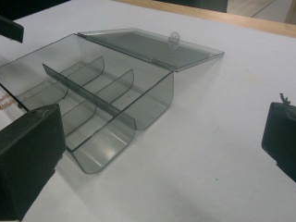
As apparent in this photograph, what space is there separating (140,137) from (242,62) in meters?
0.184

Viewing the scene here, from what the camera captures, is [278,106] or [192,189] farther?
[192,189]

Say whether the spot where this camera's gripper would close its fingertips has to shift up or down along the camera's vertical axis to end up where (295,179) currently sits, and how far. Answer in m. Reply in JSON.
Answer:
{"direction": "down", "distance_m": 0.018}

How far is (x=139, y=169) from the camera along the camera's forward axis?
0.175m

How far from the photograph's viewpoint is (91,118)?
0.223 metres

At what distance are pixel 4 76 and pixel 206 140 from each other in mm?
248

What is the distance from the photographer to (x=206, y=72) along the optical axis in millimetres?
267

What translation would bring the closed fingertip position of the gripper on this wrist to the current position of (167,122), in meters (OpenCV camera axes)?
(0.011, 0.006, 0.098)

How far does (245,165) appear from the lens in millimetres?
168

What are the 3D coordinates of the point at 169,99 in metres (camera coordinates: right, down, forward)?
(0.023, -0.012, 0.216)

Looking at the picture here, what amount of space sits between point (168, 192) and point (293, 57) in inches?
10.09

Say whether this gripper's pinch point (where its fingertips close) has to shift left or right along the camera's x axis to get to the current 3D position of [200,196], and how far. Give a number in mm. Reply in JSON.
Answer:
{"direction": "right", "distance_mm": 31}

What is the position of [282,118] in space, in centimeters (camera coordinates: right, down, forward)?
(5.0, 0.3, 7.4)

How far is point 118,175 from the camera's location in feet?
0.566

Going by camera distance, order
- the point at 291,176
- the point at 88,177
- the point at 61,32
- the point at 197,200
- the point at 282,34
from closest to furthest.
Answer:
the point at 291,176 → the point at 197,200 → the point at 88,177 → the point at 282,34 → the point at 61,32

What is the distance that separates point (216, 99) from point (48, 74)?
228 millimetres

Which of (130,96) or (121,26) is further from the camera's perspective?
(121,26)

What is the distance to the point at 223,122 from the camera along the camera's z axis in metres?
0.203

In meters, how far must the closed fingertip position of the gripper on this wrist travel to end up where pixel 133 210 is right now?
0.081

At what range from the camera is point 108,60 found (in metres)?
0.269

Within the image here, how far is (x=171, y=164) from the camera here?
0.576ft

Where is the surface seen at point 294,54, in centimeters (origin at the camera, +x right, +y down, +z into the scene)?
(20.5, -8.0, 27.8)

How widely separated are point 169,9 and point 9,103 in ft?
1.378

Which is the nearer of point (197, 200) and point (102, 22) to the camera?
point (197, 200)

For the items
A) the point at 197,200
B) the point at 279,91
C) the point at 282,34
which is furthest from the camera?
the point at 282,34

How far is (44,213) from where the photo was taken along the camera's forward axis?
156 mm
